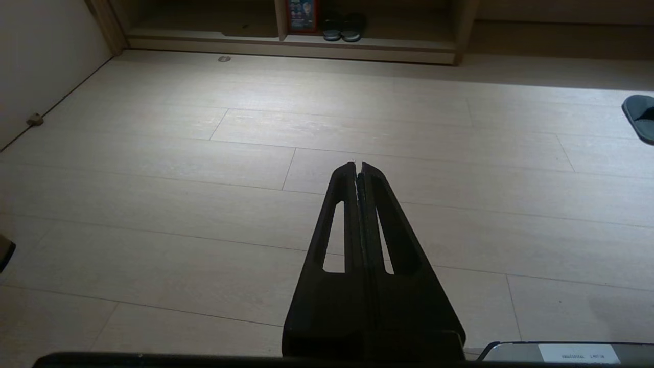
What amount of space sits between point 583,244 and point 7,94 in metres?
1.89

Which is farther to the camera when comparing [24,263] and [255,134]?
[255,134]

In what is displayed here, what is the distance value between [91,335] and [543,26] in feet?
7.47

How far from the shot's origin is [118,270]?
2.699ft

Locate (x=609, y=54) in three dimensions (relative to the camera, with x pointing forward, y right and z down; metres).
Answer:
(1.520, 1.303, -0.612)

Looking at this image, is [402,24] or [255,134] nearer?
[255,134]

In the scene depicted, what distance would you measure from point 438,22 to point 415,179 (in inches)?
40.29

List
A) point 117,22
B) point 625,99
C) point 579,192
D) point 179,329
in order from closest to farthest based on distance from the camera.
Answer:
1. point 179,329
2. point 579,192
3. point 625,99
4. point 117,22

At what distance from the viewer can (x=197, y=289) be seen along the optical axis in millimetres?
782

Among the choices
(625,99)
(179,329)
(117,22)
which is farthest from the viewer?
(117,22)

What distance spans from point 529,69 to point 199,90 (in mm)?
1425

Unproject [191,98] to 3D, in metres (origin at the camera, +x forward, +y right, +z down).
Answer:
(1.328, -0.550, -0.356)

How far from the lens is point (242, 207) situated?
0.95 meters

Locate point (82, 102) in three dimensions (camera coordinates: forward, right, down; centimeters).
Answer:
(132.8, -100.1, -34.3)

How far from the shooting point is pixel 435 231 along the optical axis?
885mm

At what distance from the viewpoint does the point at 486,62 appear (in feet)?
4.91

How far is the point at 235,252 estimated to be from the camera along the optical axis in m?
0.85

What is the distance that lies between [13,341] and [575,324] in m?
1.22

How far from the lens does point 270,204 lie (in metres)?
0.95

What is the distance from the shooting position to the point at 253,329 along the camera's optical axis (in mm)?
716

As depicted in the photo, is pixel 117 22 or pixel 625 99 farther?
pixel 117 22

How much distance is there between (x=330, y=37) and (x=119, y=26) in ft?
3.31

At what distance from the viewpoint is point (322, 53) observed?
1.52 meters
